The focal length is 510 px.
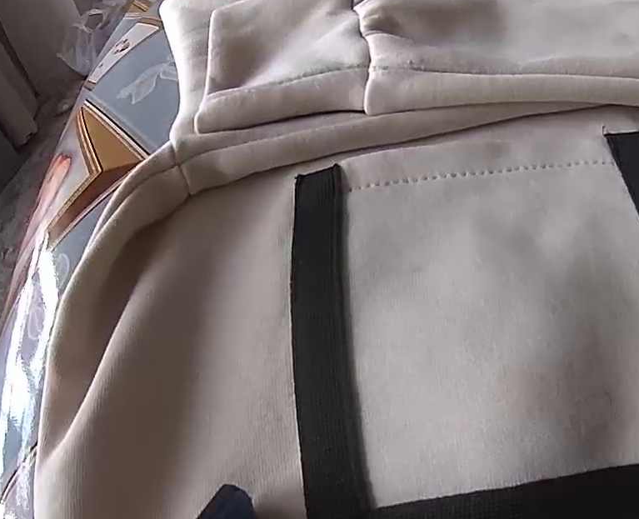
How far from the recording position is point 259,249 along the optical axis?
0.157 meters

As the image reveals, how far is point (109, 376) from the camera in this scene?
0.134 meters

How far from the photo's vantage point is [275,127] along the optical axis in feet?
0.579

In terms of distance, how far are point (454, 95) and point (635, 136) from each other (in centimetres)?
6.5

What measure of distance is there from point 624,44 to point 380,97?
0.119m

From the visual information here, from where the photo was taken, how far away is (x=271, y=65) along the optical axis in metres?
0.194

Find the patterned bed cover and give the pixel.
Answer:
(123, 143)

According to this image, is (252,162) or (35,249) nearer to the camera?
(252,162)

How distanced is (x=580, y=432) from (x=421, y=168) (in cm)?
9.4

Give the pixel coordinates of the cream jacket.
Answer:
[506,310]

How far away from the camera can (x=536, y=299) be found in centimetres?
12.1

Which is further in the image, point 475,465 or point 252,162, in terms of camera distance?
point 252,162

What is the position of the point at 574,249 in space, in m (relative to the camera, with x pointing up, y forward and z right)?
(0.004, 0.129, 0.069)

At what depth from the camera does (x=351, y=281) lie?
0.459ft

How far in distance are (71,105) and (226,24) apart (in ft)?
4.539

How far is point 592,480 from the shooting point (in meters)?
0.089

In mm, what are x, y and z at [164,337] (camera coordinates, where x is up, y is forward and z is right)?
(-21, 143, -45)

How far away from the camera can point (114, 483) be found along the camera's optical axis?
115mm

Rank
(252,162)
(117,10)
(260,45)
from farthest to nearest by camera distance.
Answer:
1. (117,10)
2. (260,45)
3. (252,162)
